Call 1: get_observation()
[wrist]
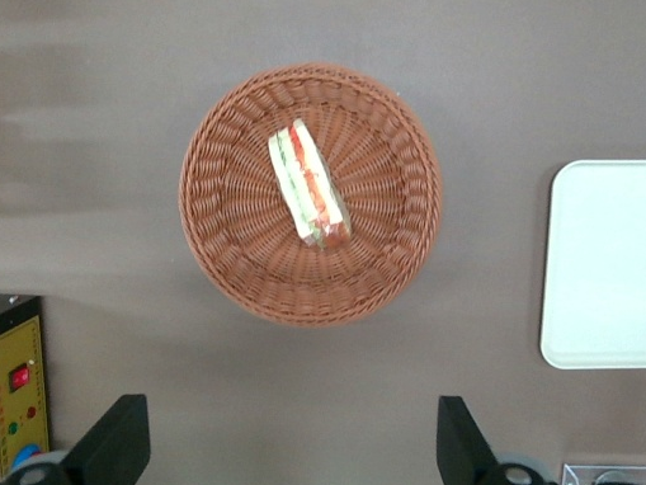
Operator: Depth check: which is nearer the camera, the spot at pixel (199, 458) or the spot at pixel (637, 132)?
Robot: The spot at pixel (637, 132)
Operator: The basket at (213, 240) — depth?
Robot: Approximately 23.0 inches
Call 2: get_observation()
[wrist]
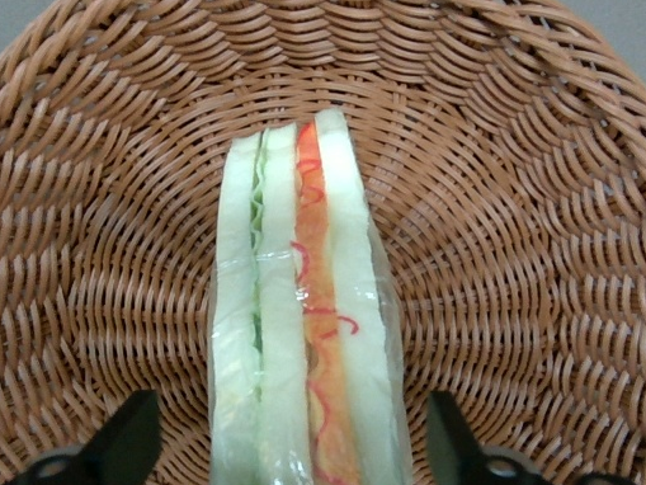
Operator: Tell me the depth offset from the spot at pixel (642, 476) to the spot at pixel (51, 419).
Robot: Approximately 1.5 inches
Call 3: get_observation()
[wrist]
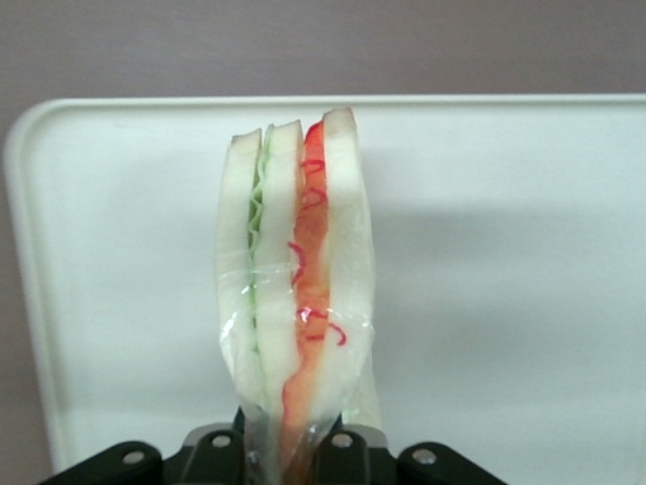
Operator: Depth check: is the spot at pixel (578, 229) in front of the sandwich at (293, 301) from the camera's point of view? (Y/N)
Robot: N
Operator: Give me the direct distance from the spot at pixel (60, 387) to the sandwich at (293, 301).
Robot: Approximately 8.6 inches
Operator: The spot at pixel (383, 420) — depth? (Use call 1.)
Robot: Approximately 25.7 inches
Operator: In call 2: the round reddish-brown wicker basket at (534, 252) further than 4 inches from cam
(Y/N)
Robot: Y
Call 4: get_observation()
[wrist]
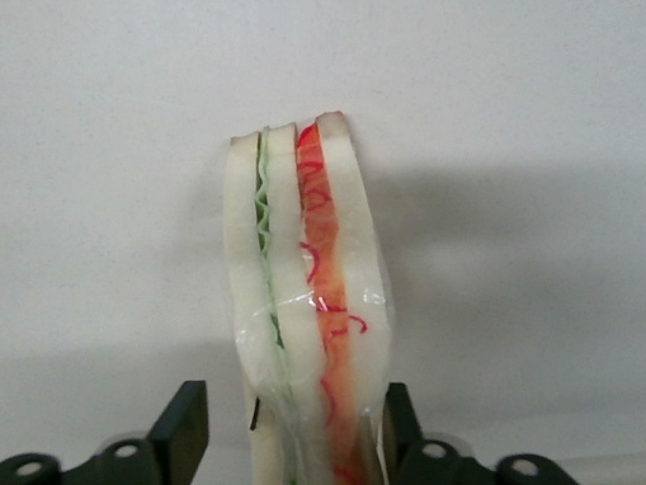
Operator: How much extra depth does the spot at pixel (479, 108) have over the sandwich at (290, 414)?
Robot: Approximately 2.2 inches
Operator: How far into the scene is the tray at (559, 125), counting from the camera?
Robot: Approximately 7.6 inches
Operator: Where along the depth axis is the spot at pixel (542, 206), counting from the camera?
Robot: Approximately 7.9 inches
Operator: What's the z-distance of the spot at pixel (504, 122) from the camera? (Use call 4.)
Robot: Approximately 7.6 inches
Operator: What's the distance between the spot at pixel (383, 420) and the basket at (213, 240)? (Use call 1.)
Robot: Approximately 12.8 inches
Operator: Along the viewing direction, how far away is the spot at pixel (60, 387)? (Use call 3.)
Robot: Approximately 11.3 inches
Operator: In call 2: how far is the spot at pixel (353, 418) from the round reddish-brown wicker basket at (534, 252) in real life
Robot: Approximately 5.0 inches
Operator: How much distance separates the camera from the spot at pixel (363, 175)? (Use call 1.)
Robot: Approximately 23.0 inches
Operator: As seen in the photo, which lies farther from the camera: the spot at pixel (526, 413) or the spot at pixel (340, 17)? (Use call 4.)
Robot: The spot at pixel (526, 413)
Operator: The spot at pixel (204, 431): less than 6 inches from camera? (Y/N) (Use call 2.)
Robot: N
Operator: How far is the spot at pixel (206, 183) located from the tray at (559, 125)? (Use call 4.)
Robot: Approximately 5.6 inches
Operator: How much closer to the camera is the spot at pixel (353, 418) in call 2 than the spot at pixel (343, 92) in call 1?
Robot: 16.4 inches
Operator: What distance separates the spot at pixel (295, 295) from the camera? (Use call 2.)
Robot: Approximately 5.5 inches
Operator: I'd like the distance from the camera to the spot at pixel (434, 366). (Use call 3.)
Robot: Approximately 11.5 inches
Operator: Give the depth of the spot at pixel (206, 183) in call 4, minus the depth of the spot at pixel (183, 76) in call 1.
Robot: -15.1 inches
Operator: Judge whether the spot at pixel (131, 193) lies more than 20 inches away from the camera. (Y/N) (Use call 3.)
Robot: N
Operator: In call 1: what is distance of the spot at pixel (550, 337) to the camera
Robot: Approximately 24.6 inches
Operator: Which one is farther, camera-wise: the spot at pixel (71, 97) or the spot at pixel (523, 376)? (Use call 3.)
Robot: The spot at pixel (523, 376)
